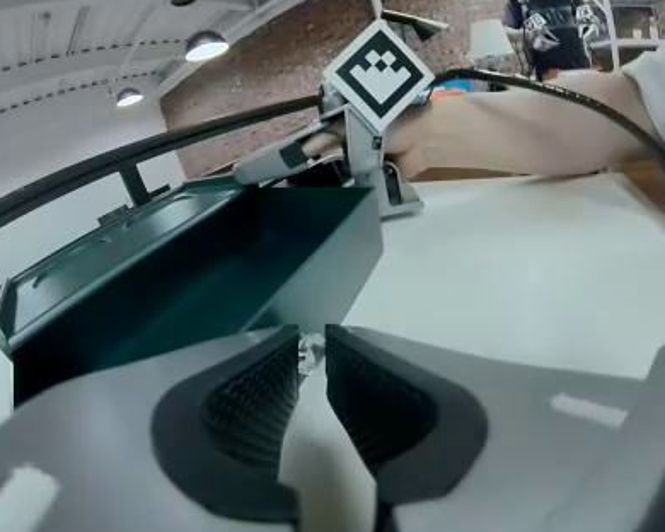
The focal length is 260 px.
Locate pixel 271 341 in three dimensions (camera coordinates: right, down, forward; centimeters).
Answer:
(-2.2, 2.9, 9.8)

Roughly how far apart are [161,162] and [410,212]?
18.229 feet

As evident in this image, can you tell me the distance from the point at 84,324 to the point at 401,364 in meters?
0.202

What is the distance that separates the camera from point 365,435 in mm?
97

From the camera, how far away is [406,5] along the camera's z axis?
6.032 feet

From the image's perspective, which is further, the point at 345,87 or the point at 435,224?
the point at 435,224

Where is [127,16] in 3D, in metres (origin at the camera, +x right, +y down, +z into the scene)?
(-2.688, -3.056, 1.677)

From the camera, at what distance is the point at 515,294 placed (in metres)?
0.149

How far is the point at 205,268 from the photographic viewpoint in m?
0.219

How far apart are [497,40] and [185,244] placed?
139.5cm

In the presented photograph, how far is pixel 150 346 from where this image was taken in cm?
17.2

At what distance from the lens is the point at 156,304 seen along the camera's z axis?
0.186 meters

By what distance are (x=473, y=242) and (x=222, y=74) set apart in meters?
4.722

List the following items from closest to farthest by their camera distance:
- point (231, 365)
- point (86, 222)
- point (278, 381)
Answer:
1. point (231, 365)
2. point (278, 381)
3. point (86, 222)

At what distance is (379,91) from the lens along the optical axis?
6.39 inches

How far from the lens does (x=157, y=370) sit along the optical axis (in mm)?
68

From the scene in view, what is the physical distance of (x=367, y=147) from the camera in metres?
0.187

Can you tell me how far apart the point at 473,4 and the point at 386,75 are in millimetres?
3184

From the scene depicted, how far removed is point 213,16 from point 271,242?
463.3cm

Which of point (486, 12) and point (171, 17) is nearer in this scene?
point (486, 12)

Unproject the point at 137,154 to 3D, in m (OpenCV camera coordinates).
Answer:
(-0.694, -0.361, 0.701)

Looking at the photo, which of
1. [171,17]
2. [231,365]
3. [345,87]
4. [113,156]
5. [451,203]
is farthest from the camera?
[171,17]

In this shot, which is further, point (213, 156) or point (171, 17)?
point (213, 156)
